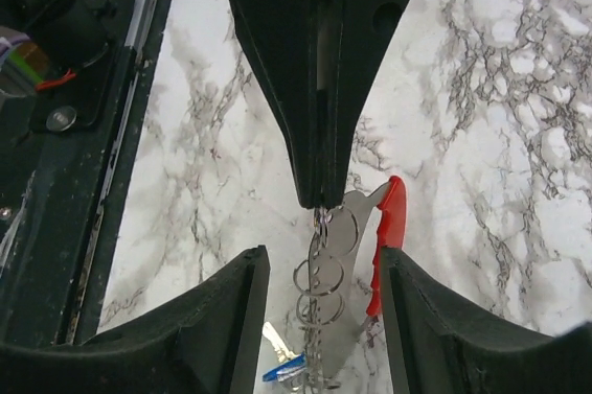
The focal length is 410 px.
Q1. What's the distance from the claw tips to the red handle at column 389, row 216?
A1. Roughly 8.6cm

